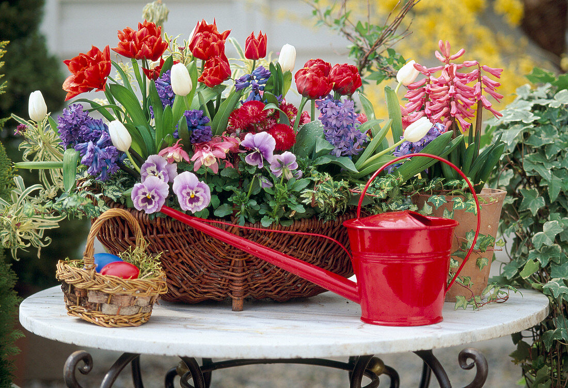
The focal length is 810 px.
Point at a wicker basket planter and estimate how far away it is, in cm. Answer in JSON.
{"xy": [232, 264], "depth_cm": 129.4}
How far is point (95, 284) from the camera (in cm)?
117.5
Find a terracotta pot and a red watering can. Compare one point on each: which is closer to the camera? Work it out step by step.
Terracotta pot: at (460, 232), depth ~ 134.1 cm
Red watering can: at (376, 260), depth ~ 119.5 cm
Comparison: 119.5 < 134.1
Closer: red watering can
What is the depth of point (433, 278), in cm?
119.9
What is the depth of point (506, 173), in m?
1.581
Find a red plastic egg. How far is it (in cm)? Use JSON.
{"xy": [121, 269], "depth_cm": 120.7}
